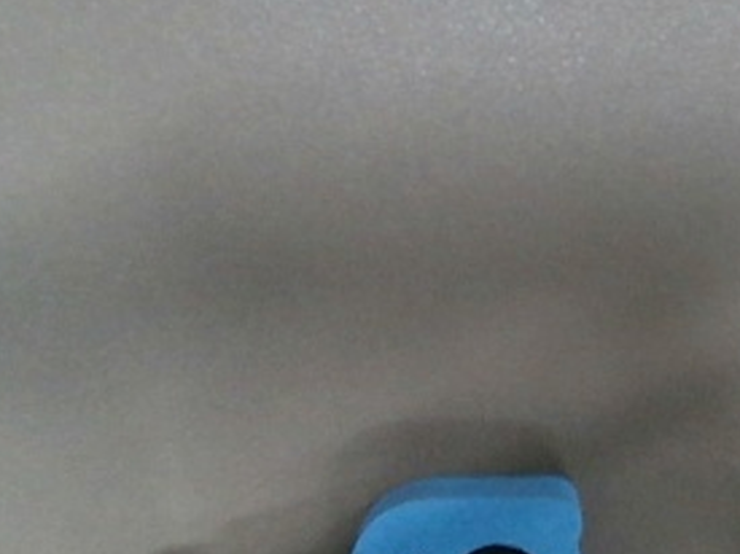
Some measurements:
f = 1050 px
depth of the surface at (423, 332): 0.15 m
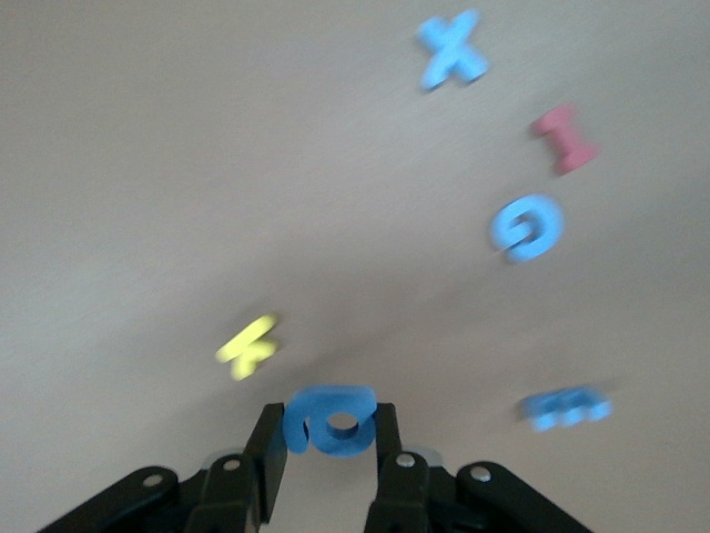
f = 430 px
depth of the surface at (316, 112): 0.23 m
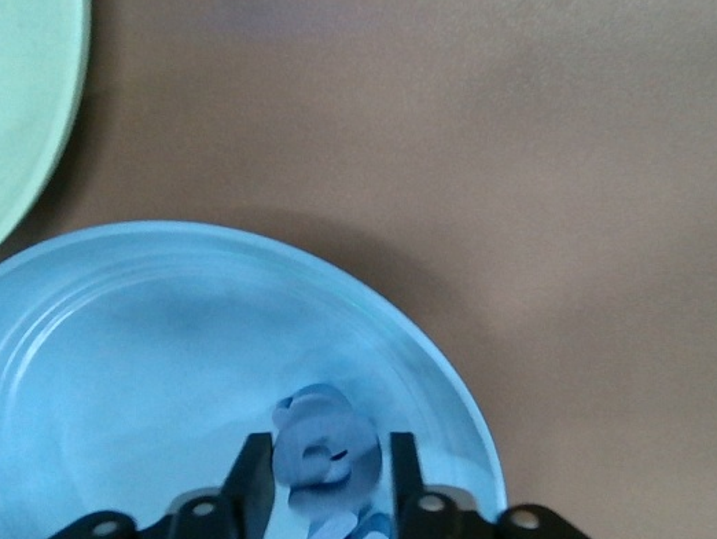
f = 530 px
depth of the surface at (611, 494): 0.19 m
